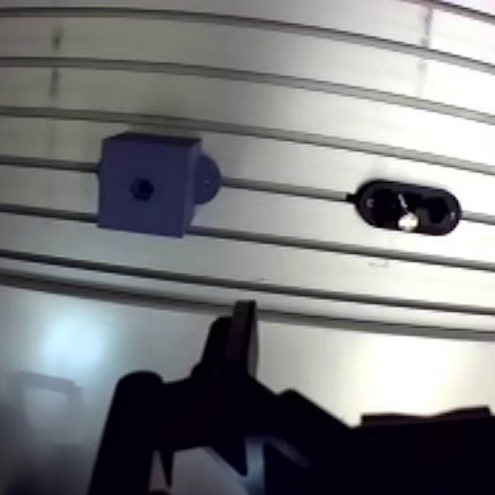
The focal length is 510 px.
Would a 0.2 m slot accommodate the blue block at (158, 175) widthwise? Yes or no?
yes
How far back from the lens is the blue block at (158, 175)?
Around 391 mm.
